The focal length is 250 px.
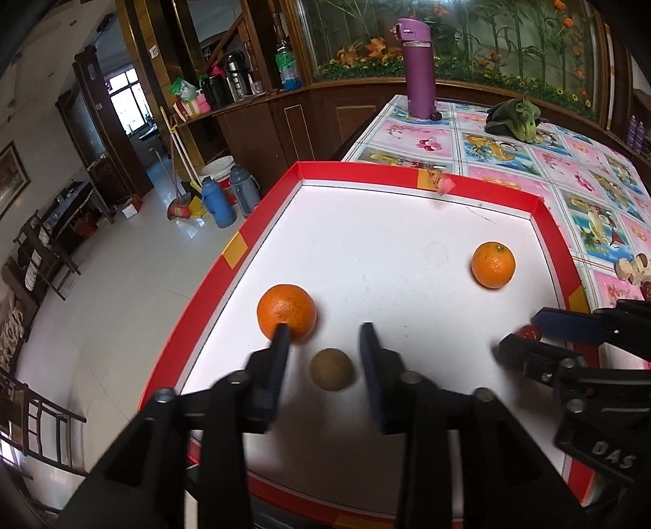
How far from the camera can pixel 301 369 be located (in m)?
0.132

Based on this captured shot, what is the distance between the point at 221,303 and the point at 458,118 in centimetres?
54.0

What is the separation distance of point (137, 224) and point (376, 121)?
2626 millimetres

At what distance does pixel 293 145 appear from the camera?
132.6 cm

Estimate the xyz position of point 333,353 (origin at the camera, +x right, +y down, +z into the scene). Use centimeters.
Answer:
(0.5, 4.2, 11.6)

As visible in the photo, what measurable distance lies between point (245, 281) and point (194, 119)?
1.690 meters

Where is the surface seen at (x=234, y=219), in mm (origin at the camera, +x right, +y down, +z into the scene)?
(-595, -323, 1589)

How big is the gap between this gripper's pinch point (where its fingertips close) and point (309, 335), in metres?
0.017

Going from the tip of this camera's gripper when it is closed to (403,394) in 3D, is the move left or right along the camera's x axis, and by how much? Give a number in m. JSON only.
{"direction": "right", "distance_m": 0.026}

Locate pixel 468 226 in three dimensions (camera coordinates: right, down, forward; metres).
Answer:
(0.124, -0.035, 0.185)

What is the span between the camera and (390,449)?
96 mm

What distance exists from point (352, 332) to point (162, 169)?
3.980m

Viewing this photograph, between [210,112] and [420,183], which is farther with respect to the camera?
[210,112]

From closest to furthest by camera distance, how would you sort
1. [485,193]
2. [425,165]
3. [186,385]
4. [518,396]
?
[518,396]
[186,385]
[485,193]
[425,165]

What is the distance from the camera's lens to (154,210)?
7.097ft

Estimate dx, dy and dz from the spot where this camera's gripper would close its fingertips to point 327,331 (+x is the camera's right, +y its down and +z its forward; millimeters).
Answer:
(3, 2, 14)

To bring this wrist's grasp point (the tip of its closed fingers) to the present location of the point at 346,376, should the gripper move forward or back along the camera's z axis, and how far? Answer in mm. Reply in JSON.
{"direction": "back", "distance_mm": 18}

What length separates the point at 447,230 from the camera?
0.605 feet

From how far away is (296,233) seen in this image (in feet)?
0.673

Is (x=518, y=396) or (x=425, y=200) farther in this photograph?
(x=425, y=200)

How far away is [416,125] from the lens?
1.251 ft

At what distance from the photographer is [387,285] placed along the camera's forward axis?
0.523 ft

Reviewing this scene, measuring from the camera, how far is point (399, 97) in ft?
1.656

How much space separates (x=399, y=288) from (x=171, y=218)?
2.257 meters

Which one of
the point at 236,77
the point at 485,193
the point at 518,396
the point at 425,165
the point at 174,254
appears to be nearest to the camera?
the point at 518,396

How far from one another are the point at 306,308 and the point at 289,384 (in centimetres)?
4.4
